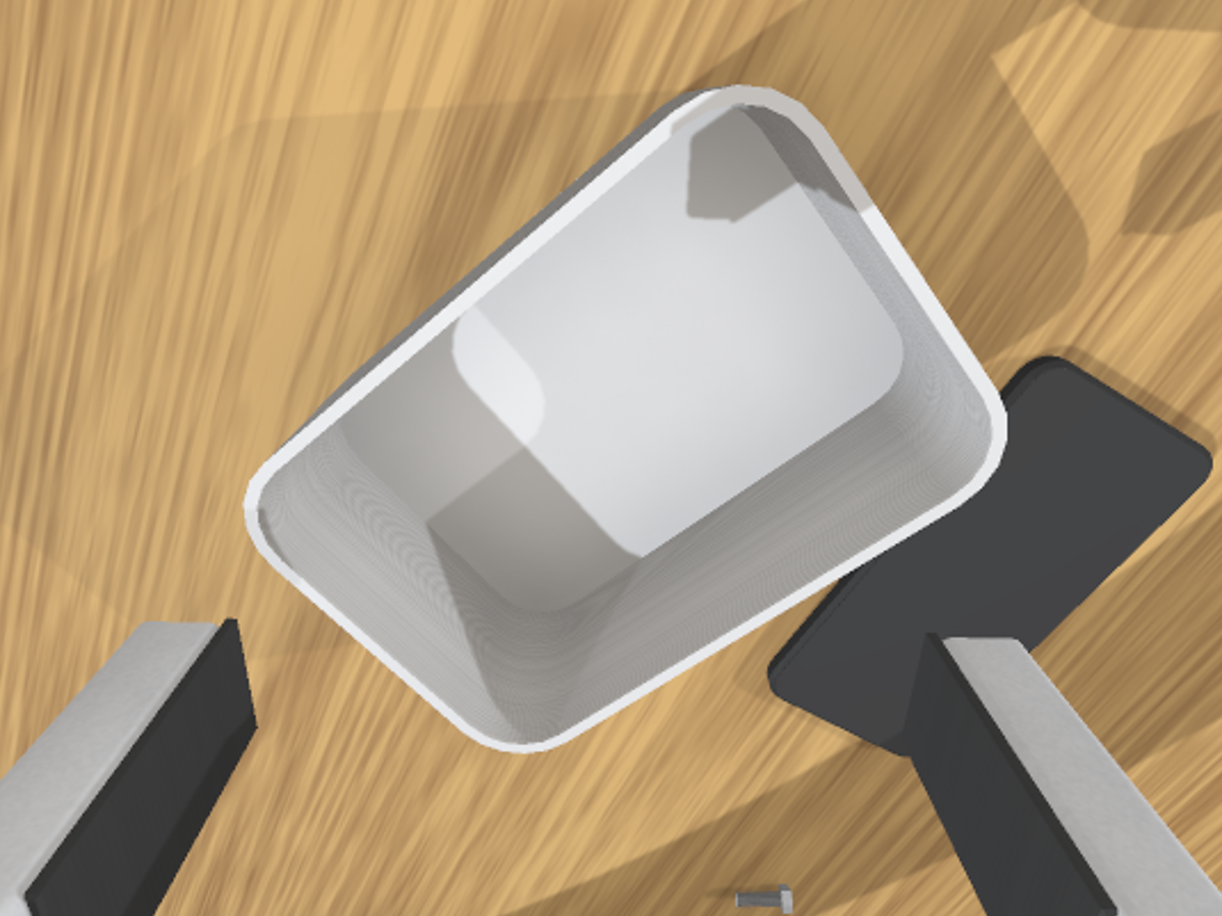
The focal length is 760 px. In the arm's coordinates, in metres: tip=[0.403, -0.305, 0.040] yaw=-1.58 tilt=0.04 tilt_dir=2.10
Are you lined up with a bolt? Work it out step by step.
Bolt: at (766, 898)
Spot straight below the gripper: (603, 386)
Gap right in the image ≈ 0.077 m
Gap up in the image ≈ -0.230 m
Image right, in the arm's axes = (cos(yaw), sin(yaw)) = (cos(-1.58), sin(-1.58)) = (-0.009, -1.000)
Image up, in the arm's axes = (-sin(yaw), cos(yaw)) = (1.000, -0.009)
Move = gap right × image right + gap up × image up = 0.077 × (-0.009, -1.000) + (-0.230) × (1.000, -0.009) = (-0.231, -0.075) m
New position = tip + move = (0.403, -0.305) + (-0.231, -0.075) = (0.172, -0.380) m
Length of the move = √((-0.231)² + (-0.075)²) = 0.243 m
Lined up (within 0.02 m)? 0.243 ≥ 0.02, so no
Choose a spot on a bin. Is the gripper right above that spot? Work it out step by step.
Bin: at (633, 430)
Spot straight below the gripper: (603, 386)
Gap right in the image ≈ 0.010 m
Gap up in the image ≈ -0.015 m
Image right, in the arm's axes = (cos(yaw), sin(yaw)) = (cos(-1.58), sin(-1.58)) = (-0.009, -1.000)
Image up, in the arm's axes = (-sin(yaw), cos(yaw)) = (1.000, -0.009)
Move = gap right × image right + gap up × image up = 0.010 × (-0.009, -1.000) + (-0.015) × (1.000, -0.009) = (-0.015, -0.010) m
New position = tip + move = (0.403, -0.305) + (-0.015, -0.010) = (0.388, -0.315) m
Length of the move = √((-0.015)² + (-0.010)²) = 0.018 m
Lined up (within 0.02 m)? 0.018 < 0.02, so yes
